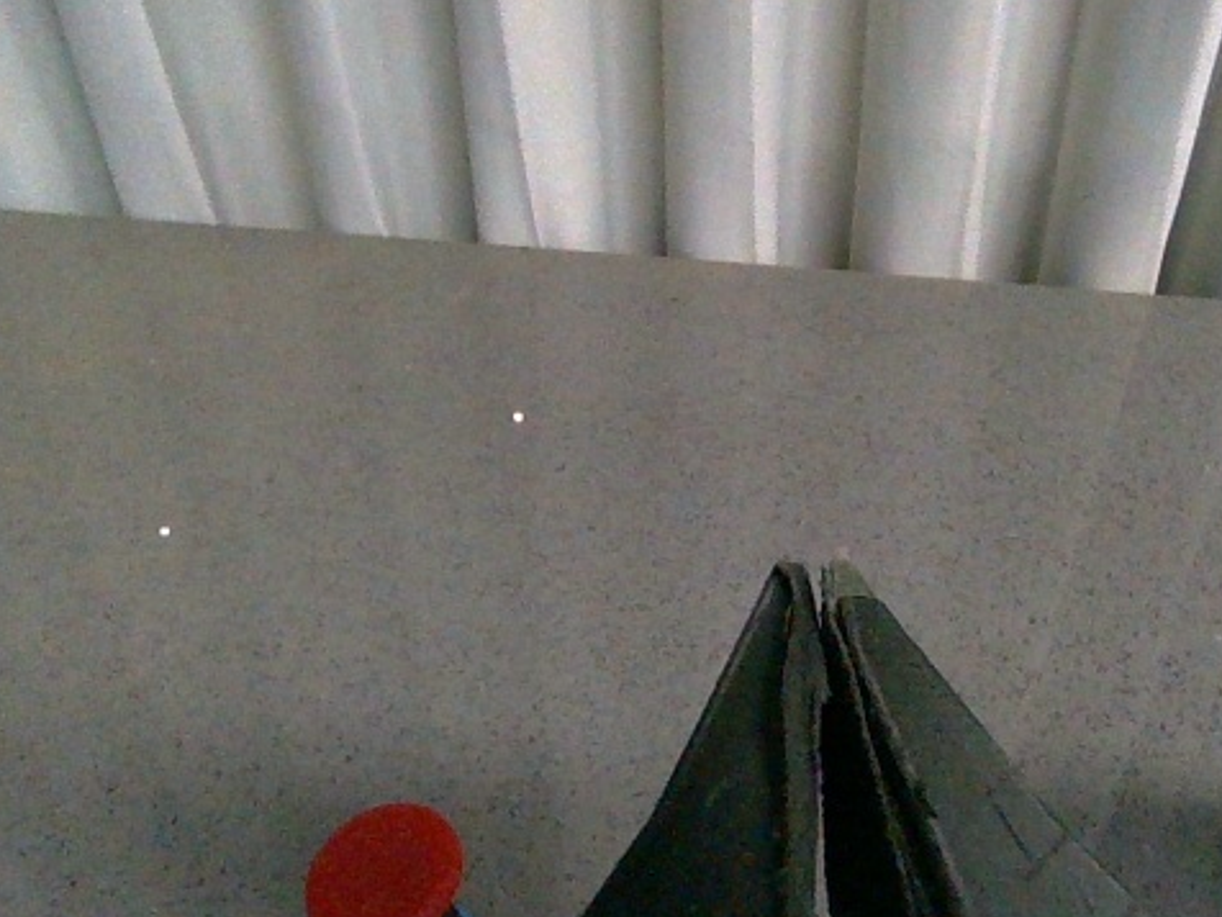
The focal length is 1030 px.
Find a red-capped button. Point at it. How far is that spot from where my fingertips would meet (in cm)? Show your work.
Where the fingertips would meet: pixel (807, 595), depth ≈ 10.2 cm
Red-capped button: pixel (386, 884), depth ≈ 22.8 cm
Forward = object depth - fingertip depth = 22.8 - 10.2 = 12.6 cm
Right of the fingertips ≈ -8.3 cm
Down from the fingertips ≈ 9.2 cm
Straight-line distance = √(forward² + right² + down²) = √(12.6² + (-8.3)² + 9.2²) = 17.7 cm
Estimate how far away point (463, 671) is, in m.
0.389
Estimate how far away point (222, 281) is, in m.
0.679
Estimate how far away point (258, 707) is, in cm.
37.2
